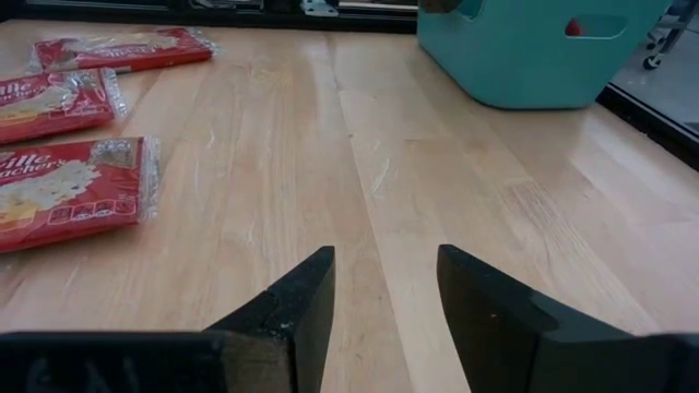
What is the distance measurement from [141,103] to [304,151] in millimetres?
168

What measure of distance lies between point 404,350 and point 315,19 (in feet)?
1.620

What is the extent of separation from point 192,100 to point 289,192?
0.540 feet

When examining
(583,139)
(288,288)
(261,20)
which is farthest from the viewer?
(261,20)

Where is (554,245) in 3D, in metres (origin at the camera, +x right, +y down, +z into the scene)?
(0.131, 0.030, 0.227)

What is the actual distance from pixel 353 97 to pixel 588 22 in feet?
0.737

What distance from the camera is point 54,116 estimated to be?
0.271 m

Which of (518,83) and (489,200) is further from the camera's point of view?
(518,83)

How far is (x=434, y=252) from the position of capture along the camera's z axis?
21.4 cm

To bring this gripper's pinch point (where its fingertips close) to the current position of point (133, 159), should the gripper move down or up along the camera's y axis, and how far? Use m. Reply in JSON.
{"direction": "up", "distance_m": 0.045}

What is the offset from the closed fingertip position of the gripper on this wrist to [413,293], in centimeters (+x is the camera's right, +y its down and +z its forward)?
(2.3, 3.3, 8.2)

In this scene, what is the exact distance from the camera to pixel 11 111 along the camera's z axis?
0.889 feet

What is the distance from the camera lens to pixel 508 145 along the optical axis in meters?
0.315

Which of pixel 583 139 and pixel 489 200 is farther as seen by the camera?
pixel 583 139

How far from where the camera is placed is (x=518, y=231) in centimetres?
23.3

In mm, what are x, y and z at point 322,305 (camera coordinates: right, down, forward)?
(-7, 25, 82)

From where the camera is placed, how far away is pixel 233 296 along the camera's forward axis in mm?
181

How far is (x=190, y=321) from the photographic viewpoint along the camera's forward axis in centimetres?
16.9

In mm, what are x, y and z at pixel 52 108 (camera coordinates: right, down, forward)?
(-238, -71, 278)

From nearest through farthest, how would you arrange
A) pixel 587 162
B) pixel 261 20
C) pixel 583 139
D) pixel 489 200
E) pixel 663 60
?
1. pixel 489 200
2. pixel 587 162
3. pixel 583 139
4. pixel 261 20
5. pixel 663 60

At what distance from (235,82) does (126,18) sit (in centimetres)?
25.5

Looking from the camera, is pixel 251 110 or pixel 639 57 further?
pixel 639 57

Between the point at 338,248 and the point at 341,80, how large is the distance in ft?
0.811

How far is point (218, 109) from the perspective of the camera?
324 mm

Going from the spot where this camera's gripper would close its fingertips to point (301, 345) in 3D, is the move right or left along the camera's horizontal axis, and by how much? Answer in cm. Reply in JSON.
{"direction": "left", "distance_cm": 2.0}

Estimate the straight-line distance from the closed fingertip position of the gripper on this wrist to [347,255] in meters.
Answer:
0.100

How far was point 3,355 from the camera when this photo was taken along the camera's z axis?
1.38 inches
